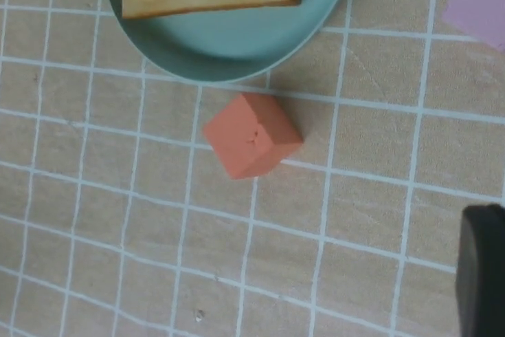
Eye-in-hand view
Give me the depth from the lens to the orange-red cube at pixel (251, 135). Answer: 35 centimeters
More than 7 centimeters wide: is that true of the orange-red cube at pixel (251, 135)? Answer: No
